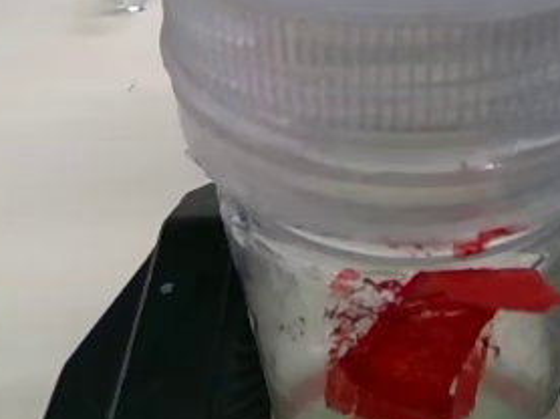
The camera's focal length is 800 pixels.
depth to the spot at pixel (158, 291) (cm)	7
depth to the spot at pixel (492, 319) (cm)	6
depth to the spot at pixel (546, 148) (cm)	5
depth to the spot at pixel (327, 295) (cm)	6
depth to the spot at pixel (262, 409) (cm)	7
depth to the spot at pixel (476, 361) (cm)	6
